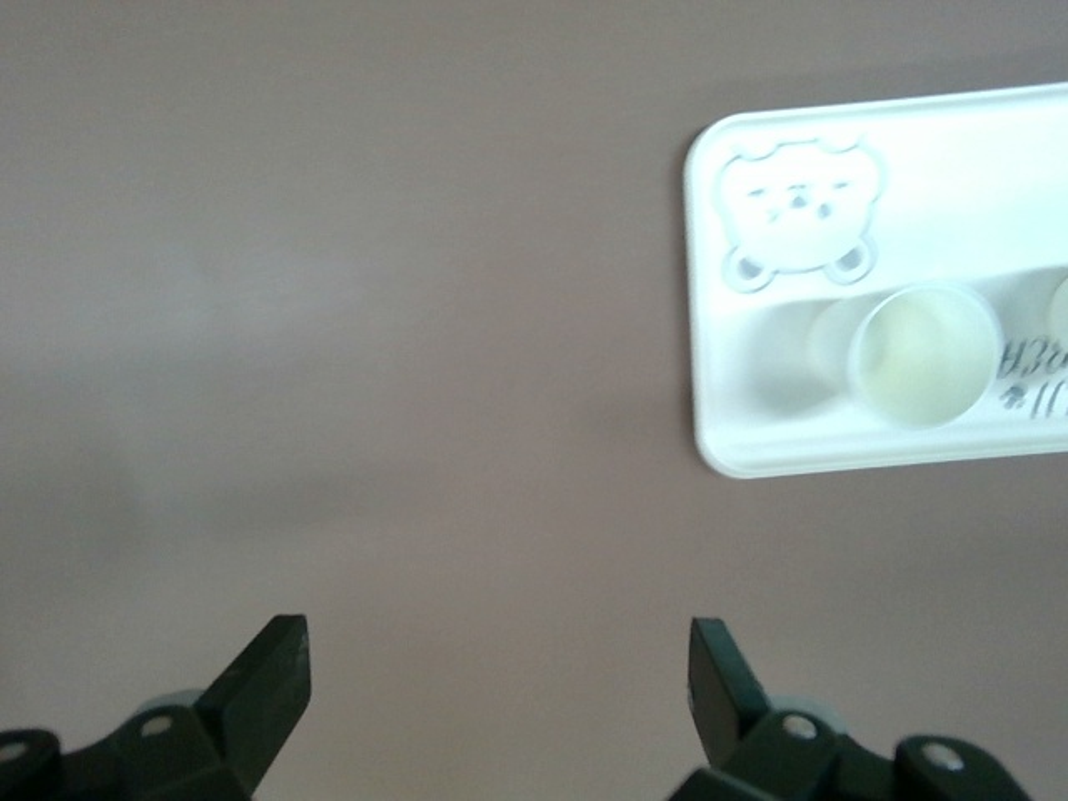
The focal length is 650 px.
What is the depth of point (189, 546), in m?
0.443
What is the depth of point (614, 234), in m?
0.399
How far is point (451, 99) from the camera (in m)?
0.385
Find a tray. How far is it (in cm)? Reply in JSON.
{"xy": [937, 166], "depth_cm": 38.8}
